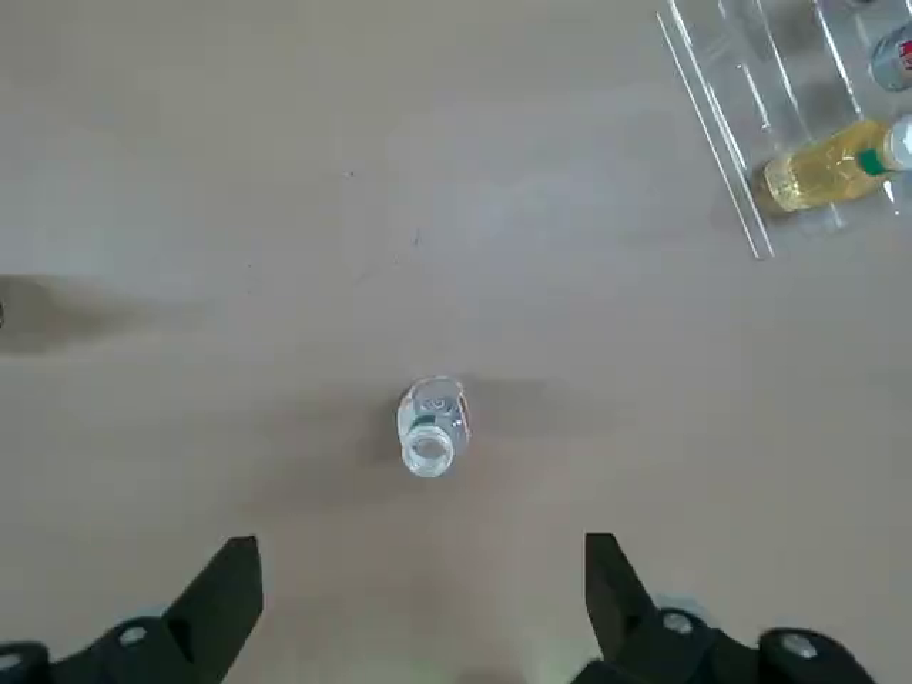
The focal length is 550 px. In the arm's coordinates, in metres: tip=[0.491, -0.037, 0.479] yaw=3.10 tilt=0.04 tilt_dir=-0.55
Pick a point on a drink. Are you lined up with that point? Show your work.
Drink: pixel (432, 419)
Going straight down, the gripper lands at: (467, 352)
Offset right in the image ≈ -0.026 m
Offset up in the image ≈ -0.042 m
Image right, in the arm's axes = (cos(yaw), sin(yaw)) = (cos(3.10), sin(3.10)) = (-0.999, 0.042)
Image up, in the arm's axes = (-sin(yaw), cos(yaw)) = (-0.042, -0.999)
Move = offset right · image right + offset up · image up = -0.026 · (-0.999, 0.042) + (-0.042) · (-0.042, -0.999) = (0.028, 0.041) m
Goal = tip + move = (0.491, -0.037) + (0.028, 0.041) = (0.519, 0.004) m
Length of the move = √(0.028² + 0.041²) = 0.050 m
Lined up (within 0.02 m)? 0.050 ≥ 0.02, so no
